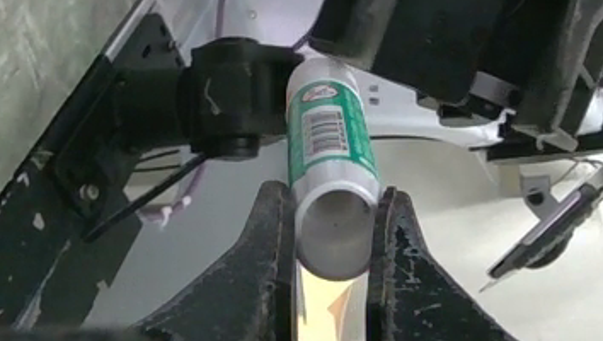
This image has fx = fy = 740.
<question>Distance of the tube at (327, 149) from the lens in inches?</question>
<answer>6.0 inches</answer>
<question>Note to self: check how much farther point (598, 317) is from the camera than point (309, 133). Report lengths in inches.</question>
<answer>53.4 inches</answer>
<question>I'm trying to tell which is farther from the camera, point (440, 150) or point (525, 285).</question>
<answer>Point (525, 285)</answer>
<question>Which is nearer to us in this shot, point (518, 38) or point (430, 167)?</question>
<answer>Point (518, 38)</answer>
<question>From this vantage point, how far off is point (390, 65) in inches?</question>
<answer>10.2 inches</answer>
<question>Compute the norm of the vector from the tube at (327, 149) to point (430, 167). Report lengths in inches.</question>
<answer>41.9 inches</answer>
